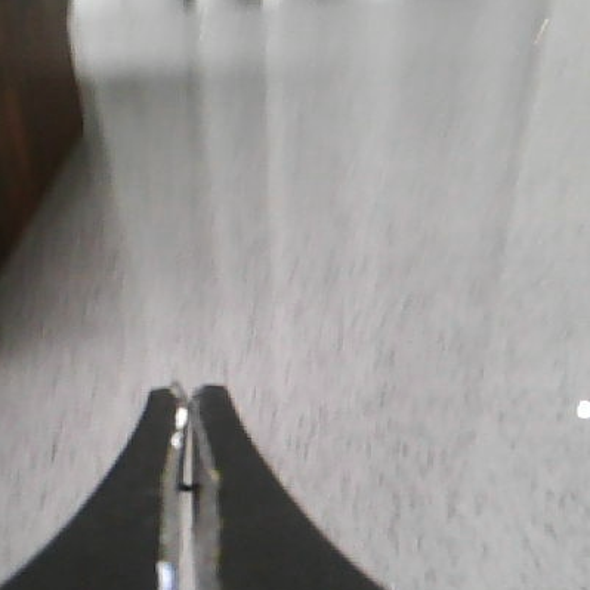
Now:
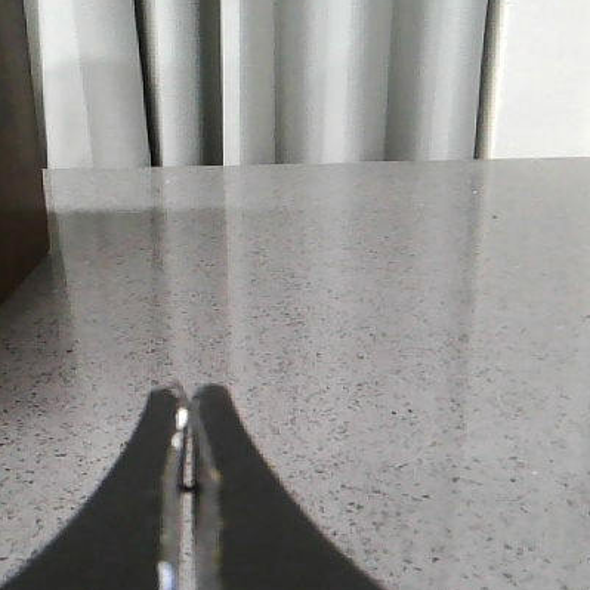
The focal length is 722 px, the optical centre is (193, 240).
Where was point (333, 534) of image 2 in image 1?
[379, 480]
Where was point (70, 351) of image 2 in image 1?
[115, 258]
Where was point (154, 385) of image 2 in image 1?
[200, 302]
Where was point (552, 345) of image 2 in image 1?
out of view
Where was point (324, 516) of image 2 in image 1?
[370, 458]
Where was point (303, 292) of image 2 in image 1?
[349, 182]
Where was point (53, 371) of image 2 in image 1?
[101, 285]
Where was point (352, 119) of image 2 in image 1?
out of view
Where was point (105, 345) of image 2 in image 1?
[149, 253]
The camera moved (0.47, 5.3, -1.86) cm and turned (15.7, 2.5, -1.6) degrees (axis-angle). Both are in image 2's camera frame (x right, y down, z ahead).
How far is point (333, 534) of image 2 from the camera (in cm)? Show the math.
Same point in image 1: (379, 480)
Lens distortion: small
Without the rotation = (379, 480) rotated by (-15.7, -2.5, 1.6) degrees = (359, 730)
Shift in y = 730 - 534 = 196 px
Pixels from centre = 730 - 240 = 490 px
Depth = (focal length × move down - pixels from centre × move ahead) / shift = (722 × 5.3 - 490 × (-1.86)) / 196 = (3826.6 - (-911.4)) / 196 = 4738 / 196 = 24.2 cm
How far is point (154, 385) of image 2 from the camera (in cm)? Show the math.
Same point in image 1: (200, 302)
Lens distortion: small
Without the rotation = (200, 302) rotated by (-15.7, -2.5, 1.6) degrees = (163, 511)
Shift in y = 511 - 385 = 126 px
Pixels from centre = 511 - 240 = 271 px
Depth = (focal length × move down - pixels from centre × move ahead) / shift = (722 × 5.3 - 271 × (-1.86)) / 126 = (3826.6 - (-504.06)) / 126 = 4330.66 / 126 = 34.4 cm
